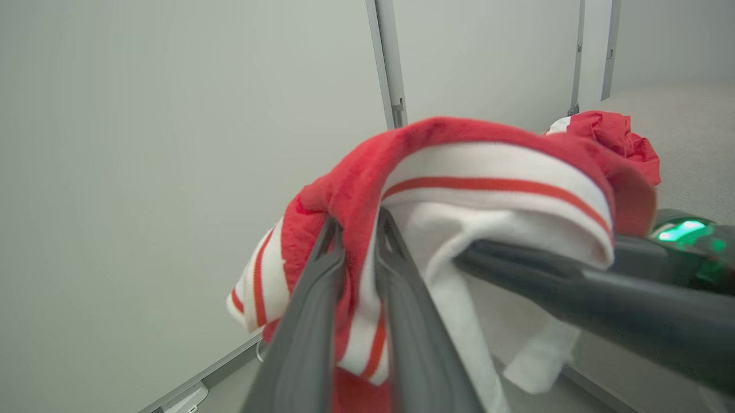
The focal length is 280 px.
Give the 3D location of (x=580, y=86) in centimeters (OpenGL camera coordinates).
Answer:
(98.3, 51.4, -126.8)

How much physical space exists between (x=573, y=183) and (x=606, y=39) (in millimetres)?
1520

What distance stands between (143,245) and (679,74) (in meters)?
1.688

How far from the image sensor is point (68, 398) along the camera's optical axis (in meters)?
0.502

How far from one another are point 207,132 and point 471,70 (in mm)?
794

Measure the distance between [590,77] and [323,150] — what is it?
1293mm

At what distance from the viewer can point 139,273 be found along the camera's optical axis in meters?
0.525

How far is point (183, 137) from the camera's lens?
0.510m

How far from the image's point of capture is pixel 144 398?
1.927ft

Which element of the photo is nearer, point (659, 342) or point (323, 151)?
point (659, 342)

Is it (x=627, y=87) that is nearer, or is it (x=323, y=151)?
(x=323, y=151)

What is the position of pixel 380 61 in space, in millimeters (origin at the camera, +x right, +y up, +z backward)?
(34, 345, -709)

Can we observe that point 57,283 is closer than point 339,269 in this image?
No

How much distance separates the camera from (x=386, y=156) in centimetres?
8.2

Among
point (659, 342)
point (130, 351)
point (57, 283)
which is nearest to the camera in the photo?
point (659, 342)

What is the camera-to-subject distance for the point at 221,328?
2.139 feet

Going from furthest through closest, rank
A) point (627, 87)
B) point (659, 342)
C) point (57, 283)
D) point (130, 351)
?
point (627, 87) > point (130, 351) > point (57, 283) > point (659, 342)

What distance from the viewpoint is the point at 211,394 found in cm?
65.7

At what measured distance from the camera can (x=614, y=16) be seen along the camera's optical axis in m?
1.046

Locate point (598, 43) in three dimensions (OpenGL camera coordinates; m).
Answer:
(0.966, 0.646, -1.139)

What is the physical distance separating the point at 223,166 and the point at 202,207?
0.093 m

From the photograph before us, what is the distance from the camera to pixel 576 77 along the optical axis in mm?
1321

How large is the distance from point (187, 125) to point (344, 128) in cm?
33.5
